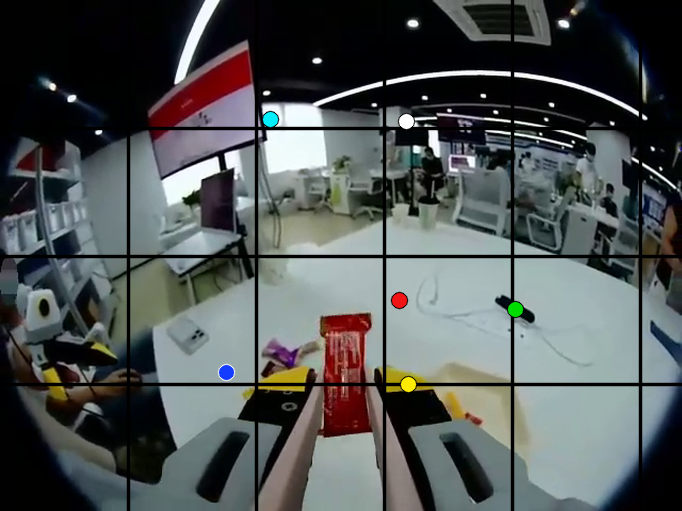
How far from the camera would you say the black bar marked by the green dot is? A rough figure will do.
around 0.40 m

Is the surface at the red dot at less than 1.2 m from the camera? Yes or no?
yes

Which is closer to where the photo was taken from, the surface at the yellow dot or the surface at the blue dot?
the surface at the yellow dot

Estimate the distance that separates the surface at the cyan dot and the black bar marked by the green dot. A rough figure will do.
around 5.26 m

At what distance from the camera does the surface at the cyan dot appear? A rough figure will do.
around 4.01 m

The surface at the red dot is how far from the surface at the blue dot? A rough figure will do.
around 0.41 m

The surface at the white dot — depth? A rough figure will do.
around 5.14 m

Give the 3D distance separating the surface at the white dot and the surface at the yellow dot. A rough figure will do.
around 6.63 m

